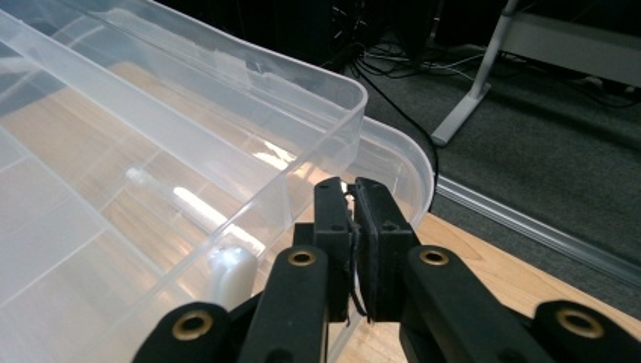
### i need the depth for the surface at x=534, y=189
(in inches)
Approximately 45.1 inches.

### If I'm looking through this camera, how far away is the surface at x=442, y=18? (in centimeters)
Somewhere near 164.3 centimeters.

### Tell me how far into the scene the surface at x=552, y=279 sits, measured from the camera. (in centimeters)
26.6 centimeters from the camera.

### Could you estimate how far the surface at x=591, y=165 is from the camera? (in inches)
Looks like 47.6 inches.

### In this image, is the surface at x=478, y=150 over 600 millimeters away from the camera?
yes

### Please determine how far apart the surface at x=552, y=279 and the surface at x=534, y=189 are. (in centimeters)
It's about 104.6 centimeters.

